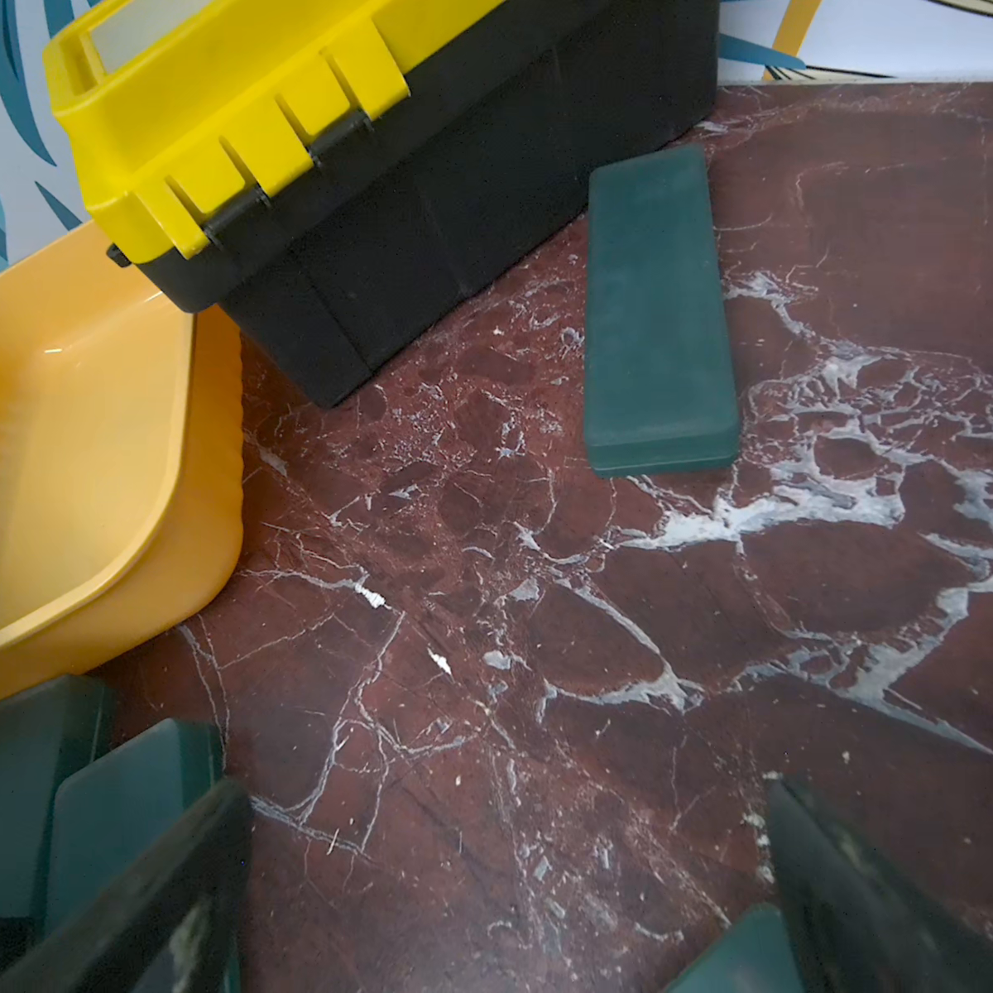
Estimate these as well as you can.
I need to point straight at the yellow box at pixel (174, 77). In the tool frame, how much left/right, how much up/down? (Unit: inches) Left 5.2 in, then up 4.9 in
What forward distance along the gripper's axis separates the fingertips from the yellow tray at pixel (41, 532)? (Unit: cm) 27.0 cm
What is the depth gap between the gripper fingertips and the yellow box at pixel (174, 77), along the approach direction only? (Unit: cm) 20.1 cm
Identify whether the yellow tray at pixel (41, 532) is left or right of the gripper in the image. Left
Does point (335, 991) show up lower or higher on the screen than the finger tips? Lower
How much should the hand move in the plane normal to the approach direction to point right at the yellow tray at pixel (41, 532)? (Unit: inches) Left 12.8 in, then down 4.4 in
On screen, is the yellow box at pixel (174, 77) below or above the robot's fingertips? Above
